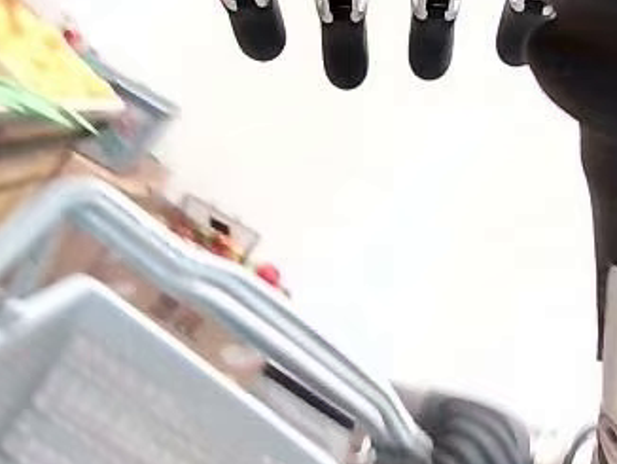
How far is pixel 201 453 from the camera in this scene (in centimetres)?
42.2

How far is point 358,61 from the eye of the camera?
0.20 m

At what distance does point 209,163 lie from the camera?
1589 mm

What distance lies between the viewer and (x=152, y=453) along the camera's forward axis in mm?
427

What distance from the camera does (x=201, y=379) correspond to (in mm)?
409

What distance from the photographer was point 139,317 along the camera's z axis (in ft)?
1.33

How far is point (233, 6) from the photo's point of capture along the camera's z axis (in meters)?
0.17

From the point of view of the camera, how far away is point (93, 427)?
42.6 centimetres

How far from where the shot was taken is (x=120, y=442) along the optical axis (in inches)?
16.82
